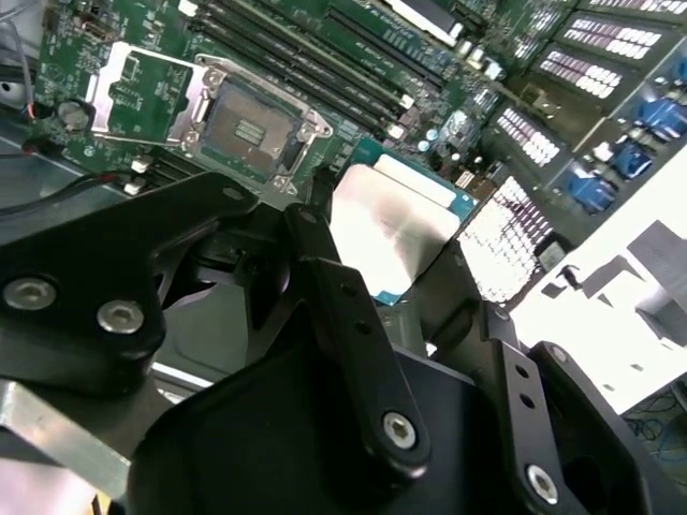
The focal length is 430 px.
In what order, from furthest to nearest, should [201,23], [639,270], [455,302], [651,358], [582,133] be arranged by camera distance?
[651,358]
[639,270]
[201,23]
[582,133]
[455,302]

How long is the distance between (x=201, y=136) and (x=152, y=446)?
0.280m

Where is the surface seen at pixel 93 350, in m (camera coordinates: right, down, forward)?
(-0.036, 0.014, 0.061)

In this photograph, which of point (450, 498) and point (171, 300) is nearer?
point (450, 498)

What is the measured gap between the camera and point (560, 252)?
0.190 m

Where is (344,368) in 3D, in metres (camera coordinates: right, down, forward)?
(0.000, 0.019, 0.072)

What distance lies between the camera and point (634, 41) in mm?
197

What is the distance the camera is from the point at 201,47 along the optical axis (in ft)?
0.895

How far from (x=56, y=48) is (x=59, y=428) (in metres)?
0.302

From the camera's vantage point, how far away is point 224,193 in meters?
0.110

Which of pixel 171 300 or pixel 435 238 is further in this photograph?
pixel 435 238

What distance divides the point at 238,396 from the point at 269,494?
0.016 metres

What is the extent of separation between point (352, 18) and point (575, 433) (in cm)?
25.5

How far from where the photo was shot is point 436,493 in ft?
0.215

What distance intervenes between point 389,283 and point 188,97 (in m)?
0.207

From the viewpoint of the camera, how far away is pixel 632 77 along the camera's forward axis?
0.188 meters

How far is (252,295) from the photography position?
0.373ft

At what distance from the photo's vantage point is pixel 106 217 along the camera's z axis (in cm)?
8.4

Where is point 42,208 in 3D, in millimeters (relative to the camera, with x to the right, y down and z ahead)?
(-185, -28, 260)

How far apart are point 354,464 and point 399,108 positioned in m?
0.261

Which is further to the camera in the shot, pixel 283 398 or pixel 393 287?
pixel 393 287

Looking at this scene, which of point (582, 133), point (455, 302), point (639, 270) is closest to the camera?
point (455, 302)

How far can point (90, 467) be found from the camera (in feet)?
0.204
